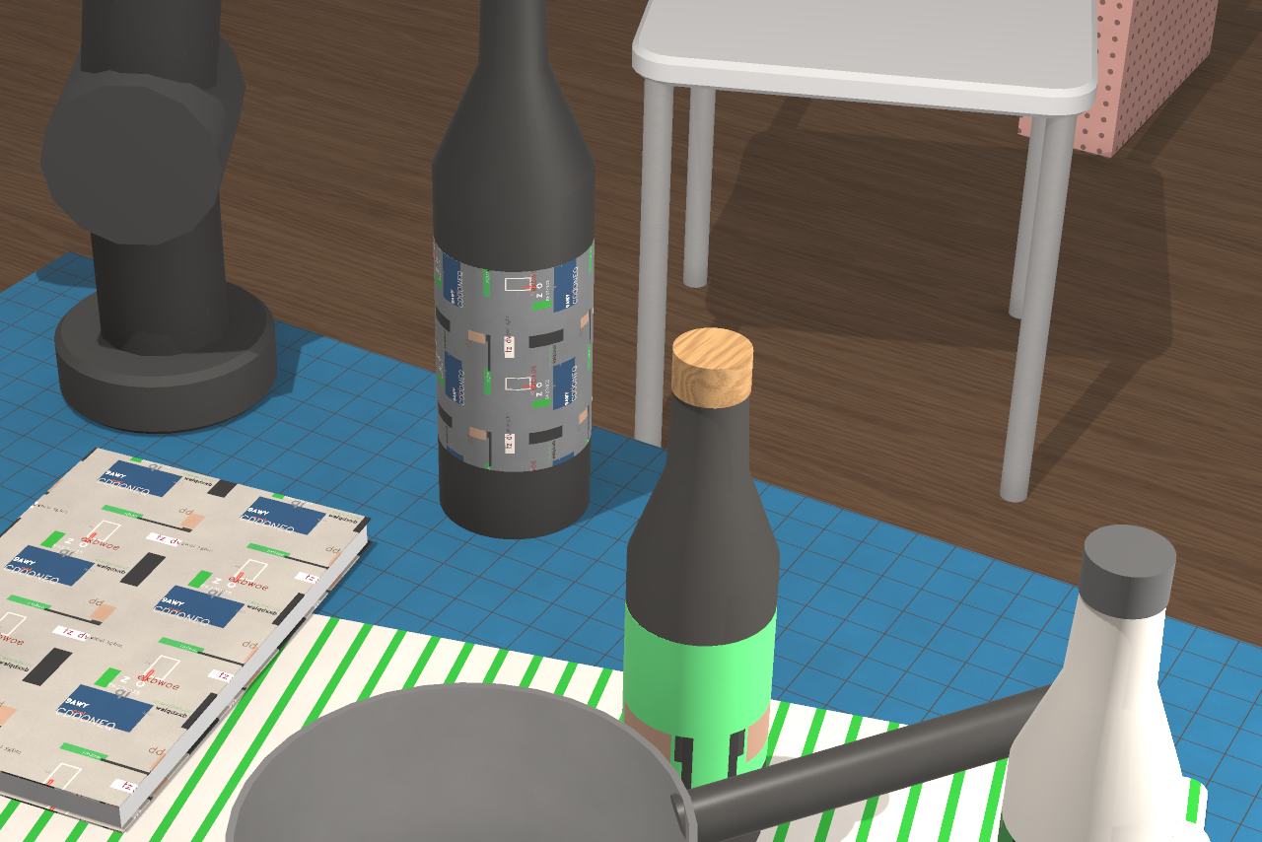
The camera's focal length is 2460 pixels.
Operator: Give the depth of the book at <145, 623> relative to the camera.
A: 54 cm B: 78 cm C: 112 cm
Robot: C
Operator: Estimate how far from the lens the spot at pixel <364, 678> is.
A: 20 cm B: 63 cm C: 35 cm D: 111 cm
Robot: D
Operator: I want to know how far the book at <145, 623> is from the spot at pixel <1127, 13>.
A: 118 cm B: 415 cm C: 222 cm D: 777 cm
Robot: C
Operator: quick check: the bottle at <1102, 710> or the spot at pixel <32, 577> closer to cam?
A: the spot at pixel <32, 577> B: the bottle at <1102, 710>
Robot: B
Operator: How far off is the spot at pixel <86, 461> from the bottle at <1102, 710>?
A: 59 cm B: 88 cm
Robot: A
